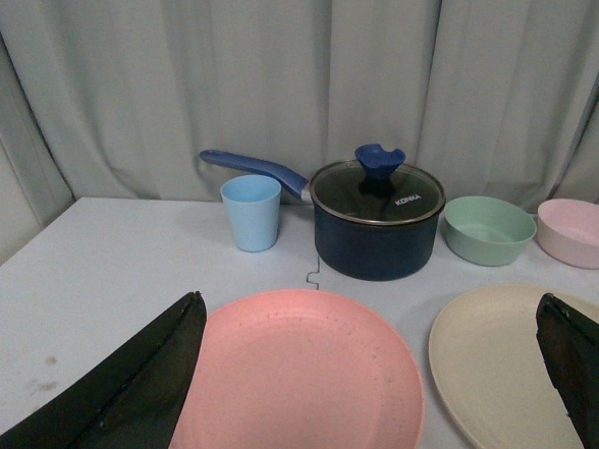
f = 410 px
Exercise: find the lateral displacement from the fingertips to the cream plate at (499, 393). 0.147 meters right, approximately.
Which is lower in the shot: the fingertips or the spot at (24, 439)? In the shot, the spot at (24, 439) appears lower than the fingertips.
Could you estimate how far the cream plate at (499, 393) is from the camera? 0.361 meters, roughly.
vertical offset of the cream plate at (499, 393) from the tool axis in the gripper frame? Move 0.253 meters down.
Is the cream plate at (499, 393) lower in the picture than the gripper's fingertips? Yes.
